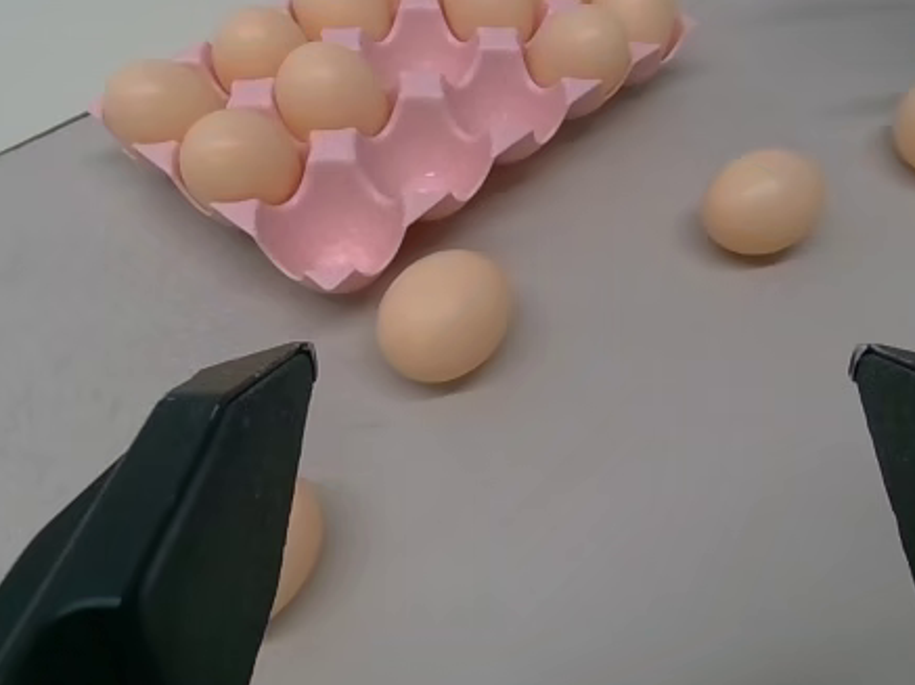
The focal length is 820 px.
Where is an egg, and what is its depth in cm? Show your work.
Pixel: (444, 315)
Opposite edges: (377, 317), (511, 317)
Size in pixels = 511 − 377 = 134 px
Real size ≈ 4.2 cm
Depth = focal length × real size ÷ size in pixels = 820 × 4.2 ÷ 134 = 25.7 cm
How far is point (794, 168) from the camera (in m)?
0.292
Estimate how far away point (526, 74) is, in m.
0.326
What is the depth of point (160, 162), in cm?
28.2
